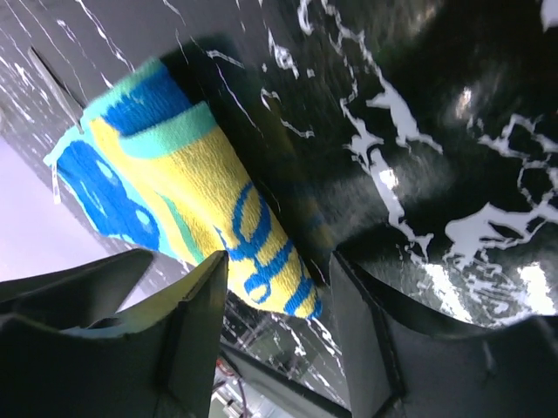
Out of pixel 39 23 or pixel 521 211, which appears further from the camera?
pixel 39 23

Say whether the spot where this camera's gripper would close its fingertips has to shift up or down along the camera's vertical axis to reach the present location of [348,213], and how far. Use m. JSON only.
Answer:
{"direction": "up", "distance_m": 0.019}

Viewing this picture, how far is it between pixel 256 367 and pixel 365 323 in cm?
43.9

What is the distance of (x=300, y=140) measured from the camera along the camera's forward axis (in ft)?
0.39

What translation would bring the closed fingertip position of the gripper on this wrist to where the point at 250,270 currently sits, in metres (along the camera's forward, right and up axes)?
(0.006, -0.013, -0.007)

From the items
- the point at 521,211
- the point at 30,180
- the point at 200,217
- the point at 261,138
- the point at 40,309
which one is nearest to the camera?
the point at 521,211

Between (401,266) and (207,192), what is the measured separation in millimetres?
79

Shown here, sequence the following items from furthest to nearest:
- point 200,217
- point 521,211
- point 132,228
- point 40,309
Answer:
point 132,228 → point 40,309 → point 200,217 → point 521,211

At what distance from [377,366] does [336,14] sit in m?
0.08

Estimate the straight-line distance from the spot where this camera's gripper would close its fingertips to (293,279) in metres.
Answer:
0.02

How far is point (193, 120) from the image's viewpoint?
123 mm

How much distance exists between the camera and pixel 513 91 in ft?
0.22

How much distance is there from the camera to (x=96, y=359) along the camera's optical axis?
0.05m

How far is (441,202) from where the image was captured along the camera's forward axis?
0.313ft

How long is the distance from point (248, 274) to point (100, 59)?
0.14 metres

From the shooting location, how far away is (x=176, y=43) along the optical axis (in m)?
0.13

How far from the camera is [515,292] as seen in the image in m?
0.10

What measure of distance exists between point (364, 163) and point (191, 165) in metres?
0.06

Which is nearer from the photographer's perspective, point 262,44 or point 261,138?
point 262,44

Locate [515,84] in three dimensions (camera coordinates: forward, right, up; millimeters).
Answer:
(66, 46, 25)

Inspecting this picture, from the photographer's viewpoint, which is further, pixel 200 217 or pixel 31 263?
pixel 31 263

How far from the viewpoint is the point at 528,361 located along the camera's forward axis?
35 mm

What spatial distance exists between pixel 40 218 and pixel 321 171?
2.762 feet

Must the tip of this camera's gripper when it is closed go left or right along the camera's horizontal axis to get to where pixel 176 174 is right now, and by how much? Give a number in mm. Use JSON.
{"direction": "left", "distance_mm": 39}

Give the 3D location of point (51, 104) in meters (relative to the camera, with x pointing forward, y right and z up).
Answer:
(0.292, -0.199, 0.093)

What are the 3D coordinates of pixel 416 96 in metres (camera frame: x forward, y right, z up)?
(0.080, 0.032, 0.028)

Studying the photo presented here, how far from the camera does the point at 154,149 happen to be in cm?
12.5
